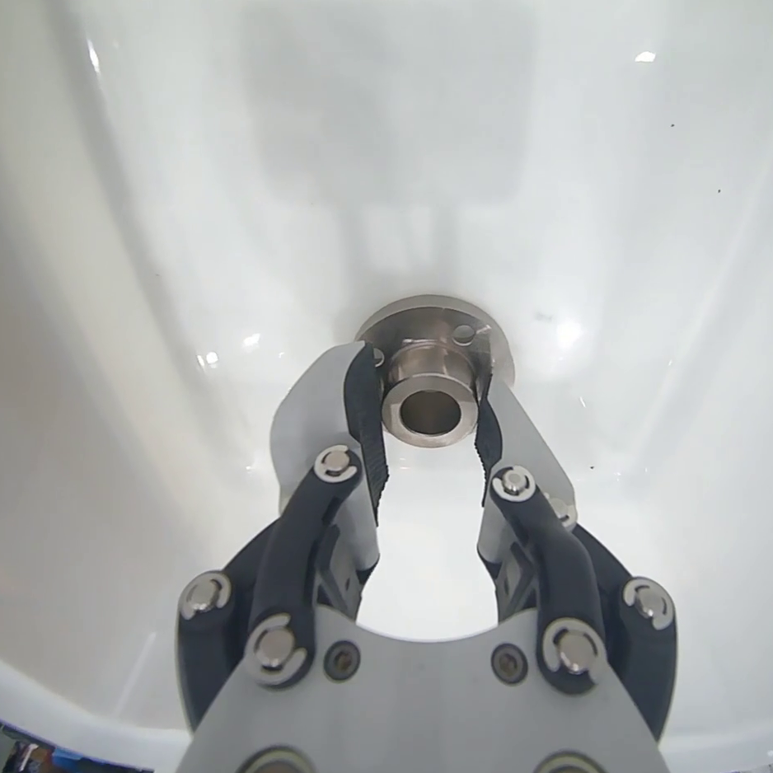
The round metal flange at [437, 349] measures 0.04 m across.
